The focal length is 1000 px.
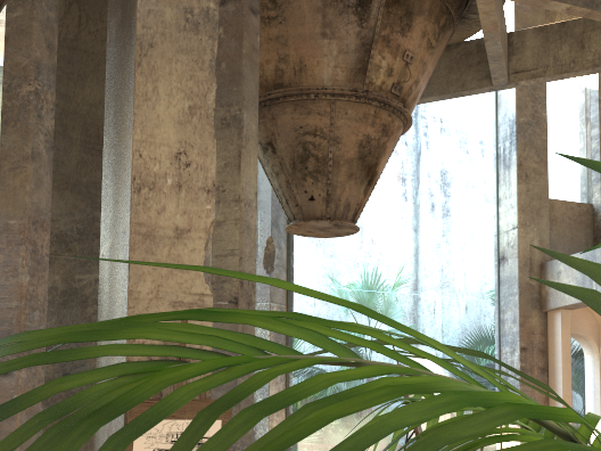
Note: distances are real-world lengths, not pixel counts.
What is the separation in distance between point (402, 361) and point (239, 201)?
8.58 meters

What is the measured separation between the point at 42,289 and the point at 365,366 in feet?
26.9

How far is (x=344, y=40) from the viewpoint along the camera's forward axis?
10.4 metres

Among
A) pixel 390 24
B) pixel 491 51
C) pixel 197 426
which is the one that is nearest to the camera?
pixel 197 426

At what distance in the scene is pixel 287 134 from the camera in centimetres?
1072

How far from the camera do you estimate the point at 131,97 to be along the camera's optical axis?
7.49 meters

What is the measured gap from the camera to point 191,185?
7.44 meters

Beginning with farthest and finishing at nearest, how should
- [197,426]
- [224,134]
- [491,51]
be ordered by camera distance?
[491,51], [224,134], [197,426]

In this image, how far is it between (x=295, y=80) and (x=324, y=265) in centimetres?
4519

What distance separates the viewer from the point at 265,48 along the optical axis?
34.7 feet

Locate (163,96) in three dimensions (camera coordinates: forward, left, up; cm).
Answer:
(750, 100, 93)

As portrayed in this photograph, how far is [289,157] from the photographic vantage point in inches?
424

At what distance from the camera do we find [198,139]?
754 centimetres

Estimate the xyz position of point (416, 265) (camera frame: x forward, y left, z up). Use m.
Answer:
(57.10, -6.61, -2.32)

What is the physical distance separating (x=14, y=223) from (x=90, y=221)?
2307mm

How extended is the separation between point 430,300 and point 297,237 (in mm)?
8680

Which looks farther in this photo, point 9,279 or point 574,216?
point 574,216

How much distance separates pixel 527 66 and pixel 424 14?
215 centimetres

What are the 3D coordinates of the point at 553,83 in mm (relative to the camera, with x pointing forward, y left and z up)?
(62020, -15494, 8587)

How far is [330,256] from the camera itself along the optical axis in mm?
55885

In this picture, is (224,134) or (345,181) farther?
(345,181)

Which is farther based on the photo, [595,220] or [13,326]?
[595,220]

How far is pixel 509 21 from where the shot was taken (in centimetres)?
1565
